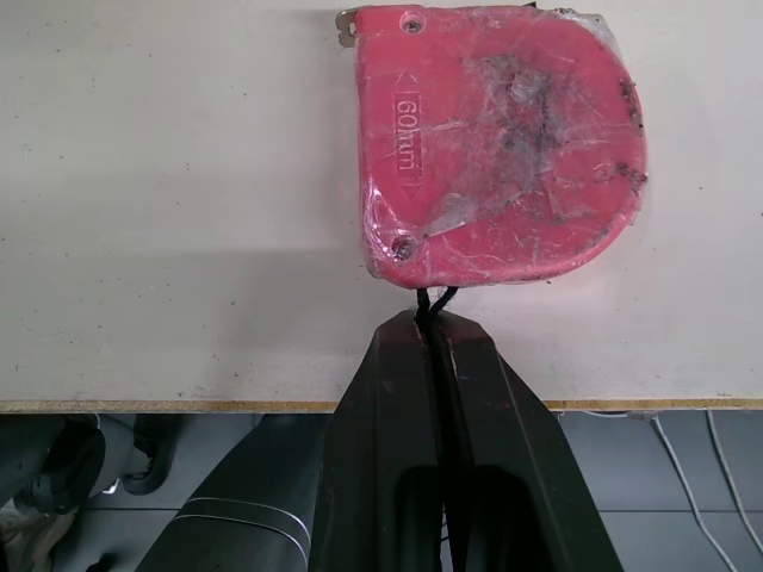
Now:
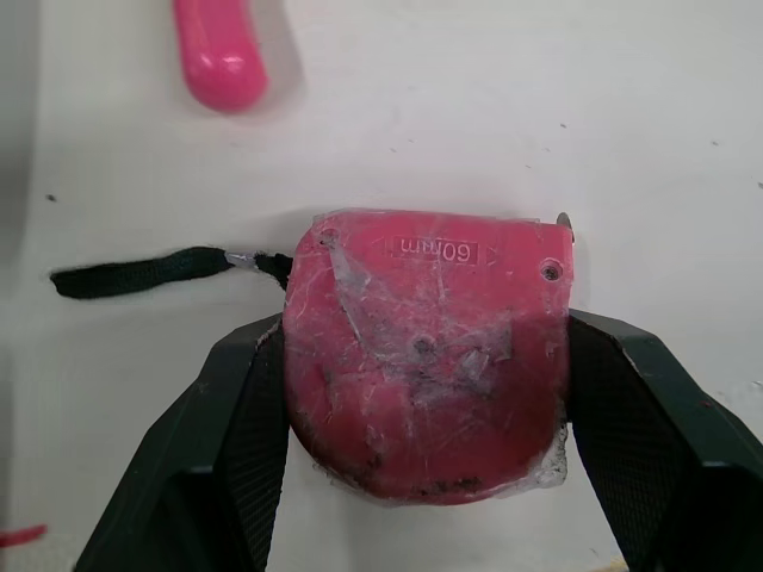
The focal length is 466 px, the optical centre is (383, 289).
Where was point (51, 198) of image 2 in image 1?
out of view
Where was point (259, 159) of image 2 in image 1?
out of view
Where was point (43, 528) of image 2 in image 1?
out of view
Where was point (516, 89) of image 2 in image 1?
out of view
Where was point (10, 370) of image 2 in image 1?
out of view
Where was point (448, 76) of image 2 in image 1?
out of view
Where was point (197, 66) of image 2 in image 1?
out of view
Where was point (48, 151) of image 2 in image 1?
out of view
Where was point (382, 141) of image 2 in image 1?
out of view
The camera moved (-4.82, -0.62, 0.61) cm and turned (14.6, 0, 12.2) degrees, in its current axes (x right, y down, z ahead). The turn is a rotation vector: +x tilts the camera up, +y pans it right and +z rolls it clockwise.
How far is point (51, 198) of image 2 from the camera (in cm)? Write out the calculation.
Match in image 1: out of view, so can't triangulate
Estimated depth ≈ 11.6 cm
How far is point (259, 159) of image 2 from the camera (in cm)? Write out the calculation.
Match in image 1: out of view, so can't triangulate
Estimated depth ≈ 11.9 cm
